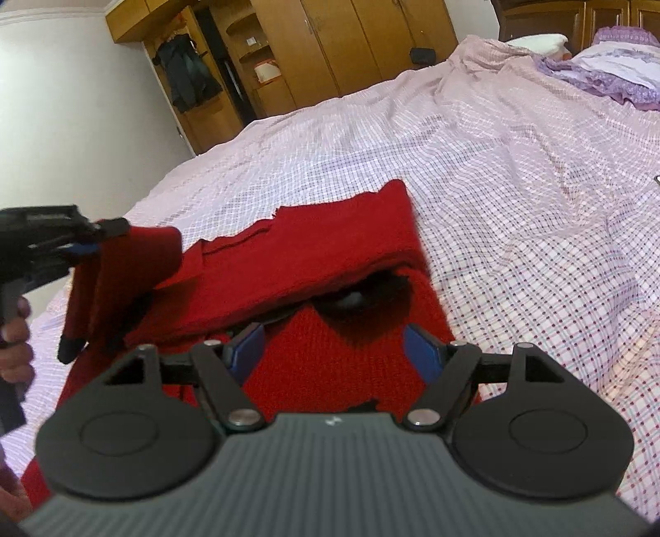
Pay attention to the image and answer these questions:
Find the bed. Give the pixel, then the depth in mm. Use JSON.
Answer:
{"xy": [516, 174], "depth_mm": 309}

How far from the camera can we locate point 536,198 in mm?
264

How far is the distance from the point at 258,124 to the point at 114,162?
156.4 centimetres

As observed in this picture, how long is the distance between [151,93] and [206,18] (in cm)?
98.0

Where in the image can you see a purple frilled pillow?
[611,70]

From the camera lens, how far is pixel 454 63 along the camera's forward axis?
3.685ft

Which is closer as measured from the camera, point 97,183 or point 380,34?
point 97,183

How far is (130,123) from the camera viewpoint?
2152mm

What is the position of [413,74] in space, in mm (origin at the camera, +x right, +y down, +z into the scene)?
(355, -842, 1190)

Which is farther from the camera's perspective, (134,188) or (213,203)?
(134,188)

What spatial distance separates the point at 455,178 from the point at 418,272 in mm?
181

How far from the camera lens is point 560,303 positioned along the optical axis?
14.4cm

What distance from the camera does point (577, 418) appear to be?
0.147ft

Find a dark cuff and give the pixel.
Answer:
(72,347)

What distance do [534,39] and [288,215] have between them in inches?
46.86

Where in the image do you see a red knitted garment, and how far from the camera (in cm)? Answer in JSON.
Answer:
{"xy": [330, 264], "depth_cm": 26.0}

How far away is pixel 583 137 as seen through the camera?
0.981 ft

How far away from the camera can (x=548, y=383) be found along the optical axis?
0.059 meters

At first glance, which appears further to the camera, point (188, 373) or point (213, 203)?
point (213, 203)

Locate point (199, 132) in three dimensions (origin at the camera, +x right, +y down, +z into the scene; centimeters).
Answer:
(-147.0, -137.3, 289.8)

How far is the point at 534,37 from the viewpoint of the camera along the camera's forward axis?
76.3 centimetres
